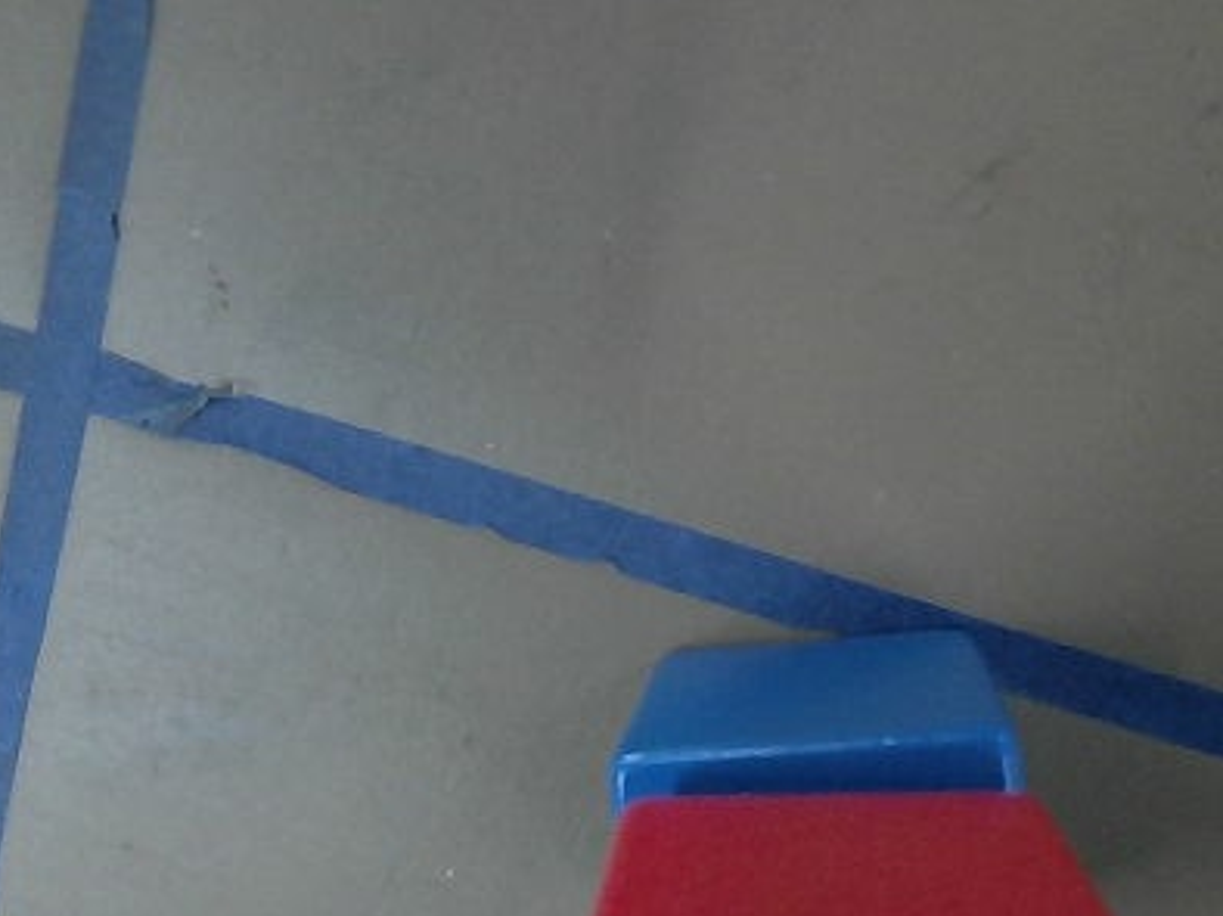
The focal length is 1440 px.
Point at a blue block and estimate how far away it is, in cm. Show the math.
Position in the image: (898, 712)
Edge pixels: (628, 727), (1003, 710)
Size in the image = √((1003 - 628)² + (727 - 710)²) = 375 px
Actual size ≈ 4.7 cm
Distance from the camera = focal length × actual size / size in the image = 1440 × 4.7 / 375 = 18.0 cm
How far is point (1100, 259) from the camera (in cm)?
20.3
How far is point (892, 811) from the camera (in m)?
0.159
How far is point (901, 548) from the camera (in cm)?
21.4
